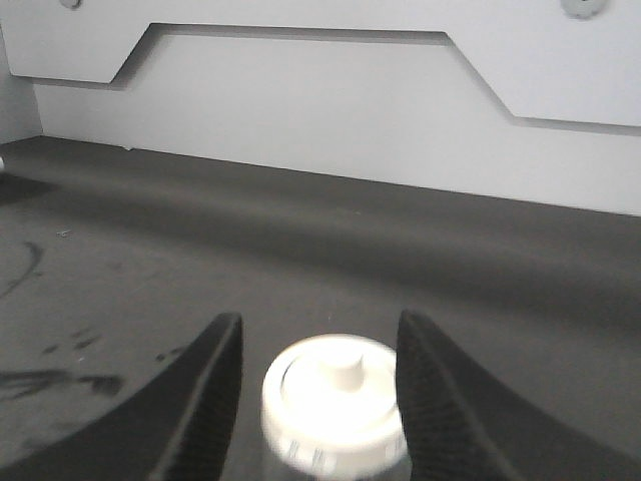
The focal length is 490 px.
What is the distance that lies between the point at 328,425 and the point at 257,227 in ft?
1.403

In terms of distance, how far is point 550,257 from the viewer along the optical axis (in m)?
0.588

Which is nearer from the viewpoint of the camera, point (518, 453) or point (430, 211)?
point (518, 453)

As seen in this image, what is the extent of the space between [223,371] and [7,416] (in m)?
0.330

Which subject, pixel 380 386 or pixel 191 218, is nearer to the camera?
pixel 380 386

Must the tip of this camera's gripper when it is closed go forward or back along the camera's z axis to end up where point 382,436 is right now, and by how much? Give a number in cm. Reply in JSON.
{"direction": "forward", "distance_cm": 12.2}

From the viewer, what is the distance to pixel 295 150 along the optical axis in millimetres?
884

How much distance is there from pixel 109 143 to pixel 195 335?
74.5 cm

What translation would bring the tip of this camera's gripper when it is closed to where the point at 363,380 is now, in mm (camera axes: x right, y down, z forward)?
(23, 52, 141)

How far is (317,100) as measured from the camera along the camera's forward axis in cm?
83.1

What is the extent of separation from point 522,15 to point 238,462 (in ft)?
2.080

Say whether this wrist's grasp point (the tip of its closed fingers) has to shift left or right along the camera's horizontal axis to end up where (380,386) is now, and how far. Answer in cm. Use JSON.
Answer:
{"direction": "right", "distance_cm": 3.2}

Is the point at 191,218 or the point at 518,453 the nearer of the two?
the point at 518,453

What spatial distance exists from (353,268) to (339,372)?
299mm

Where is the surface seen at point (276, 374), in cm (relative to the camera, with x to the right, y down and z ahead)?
(-2.3, 8.2, 27.2)

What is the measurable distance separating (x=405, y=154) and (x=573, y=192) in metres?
0.256

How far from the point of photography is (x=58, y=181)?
2.668 ft

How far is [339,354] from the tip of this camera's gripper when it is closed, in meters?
0.142

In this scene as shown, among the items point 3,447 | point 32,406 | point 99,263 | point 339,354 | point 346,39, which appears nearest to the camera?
point 339,354

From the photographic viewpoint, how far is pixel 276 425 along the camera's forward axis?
0.248 meters

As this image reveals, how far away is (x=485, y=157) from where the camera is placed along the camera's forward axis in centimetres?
76.7

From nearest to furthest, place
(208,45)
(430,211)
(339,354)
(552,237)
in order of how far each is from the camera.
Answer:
(339,354), (552,237), (430,211), (208,45)

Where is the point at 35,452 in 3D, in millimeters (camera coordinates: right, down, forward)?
(-178, 143, 313)

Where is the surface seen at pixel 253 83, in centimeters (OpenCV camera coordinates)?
(-11.4, -24.6, 86.2)

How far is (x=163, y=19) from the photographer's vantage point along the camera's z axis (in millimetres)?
861

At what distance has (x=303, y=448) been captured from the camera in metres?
0.240

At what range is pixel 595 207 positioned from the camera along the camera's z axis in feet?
2.414
